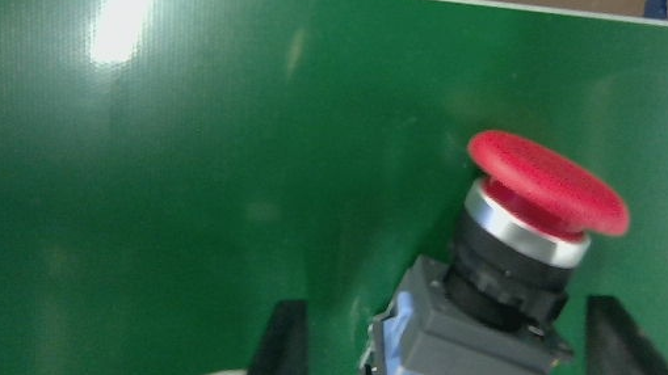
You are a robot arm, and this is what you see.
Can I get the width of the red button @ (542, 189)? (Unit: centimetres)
That'd be about 2.0 centimetres.
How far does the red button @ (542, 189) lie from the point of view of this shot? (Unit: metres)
Looks like 0.153 metres.
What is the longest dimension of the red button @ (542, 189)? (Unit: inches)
Probably 1.8 inches.
